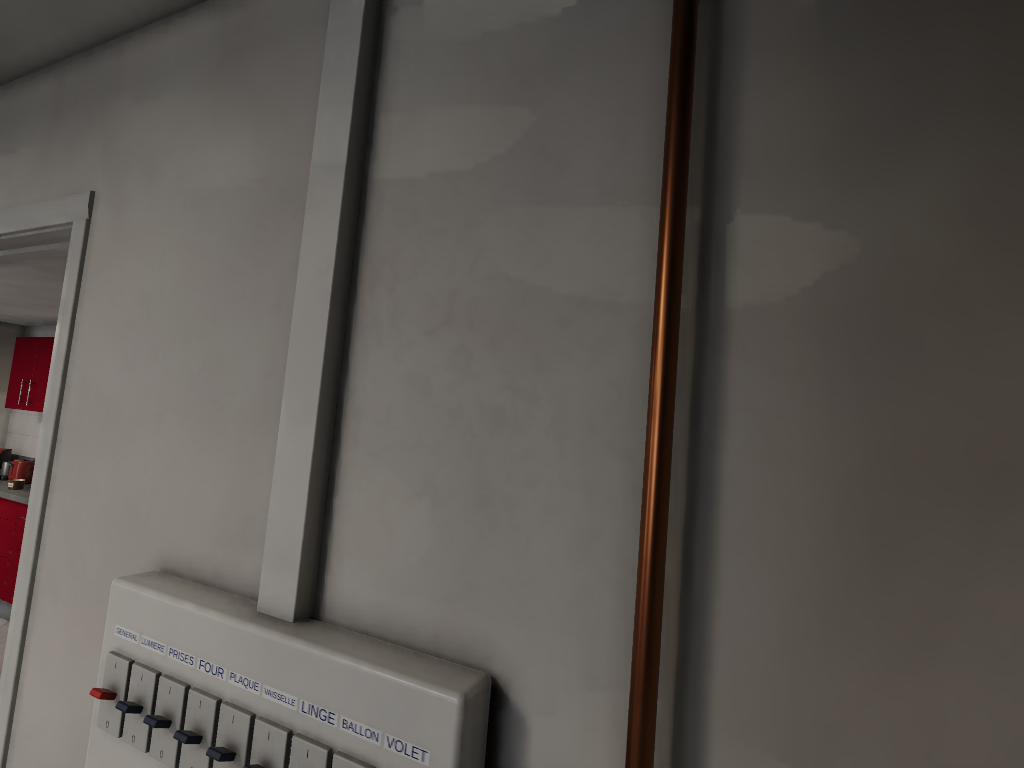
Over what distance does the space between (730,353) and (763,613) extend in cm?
21.4

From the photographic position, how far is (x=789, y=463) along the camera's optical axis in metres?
0.436

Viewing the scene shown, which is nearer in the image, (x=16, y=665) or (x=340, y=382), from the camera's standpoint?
(x=340, y=382)

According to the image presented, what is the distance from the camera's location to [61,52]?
1.025m

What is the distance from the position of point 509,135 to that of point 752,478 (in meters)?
0.429

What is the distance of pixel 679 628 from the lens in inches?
17.99

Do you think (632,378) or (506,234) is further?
(506,234)

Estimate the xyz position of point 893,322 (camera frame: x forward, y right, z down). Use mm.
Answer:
(416, 296, -48)

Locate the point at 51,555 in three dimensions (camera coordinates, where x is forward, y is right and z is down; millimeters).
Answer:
(873, -750, 279)

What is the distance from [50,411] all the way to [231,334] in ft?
1.445

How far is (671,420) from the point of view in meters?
0.436

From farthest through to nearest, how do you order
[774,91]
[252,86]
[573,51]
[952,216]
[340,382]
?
[252,86], [340,382], [573,51], [774,91], [952,216]

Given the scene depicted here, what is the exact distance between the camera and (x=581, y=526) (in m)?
0.503

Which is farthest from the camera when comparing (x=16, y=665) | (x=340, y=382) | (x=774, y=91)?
(x=16, y=665)

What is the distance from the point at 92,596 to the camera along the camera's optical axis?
0.814 metres

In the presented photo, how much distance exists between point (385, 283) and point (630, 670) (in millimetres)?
480

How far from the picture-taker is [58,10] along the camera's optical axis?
2.993ft

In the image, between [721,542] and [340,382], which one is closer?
[721,542]

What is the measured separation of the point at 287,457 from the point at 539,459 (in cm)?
31.1

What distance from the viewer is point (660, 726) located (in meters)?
0.455

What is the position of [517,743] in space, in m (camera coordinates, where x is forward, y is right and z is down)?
(0.506, 0.005, 0.339)

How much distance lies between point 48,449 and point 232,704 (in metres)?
0.617

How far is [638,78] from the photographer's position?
52.9 cm
